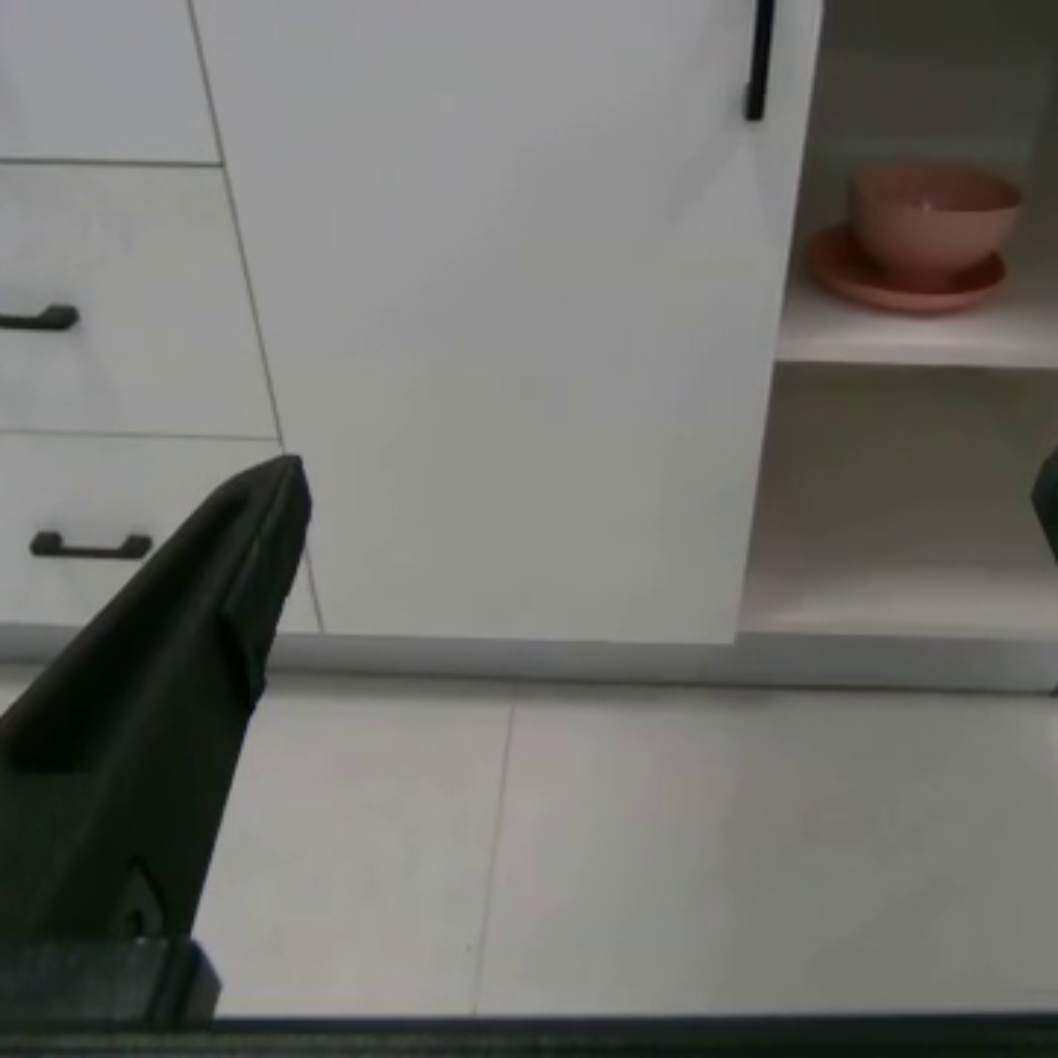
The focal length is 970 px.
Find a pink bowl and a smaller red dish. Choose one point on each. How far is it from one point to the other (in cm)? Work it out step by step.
Pink bowl: pixel (962, 218), depth: about 77.6 cm
Smaller red dish: pixel (853, 277), depth: about 82.0 cm
Offset in the image plane: about 8.4 cm
Depth offset = 82.0 - 77.6 = 4.4 cm
Total distance = sqrt(offset in the image plane^2 + depth offset^2) = sqrt(8.4^2 + 4.4^2) = 9.5 cm
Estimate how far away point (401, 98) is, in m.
0.630
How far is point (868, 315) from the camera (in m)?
0.791
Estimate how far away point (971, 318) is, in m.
0.791
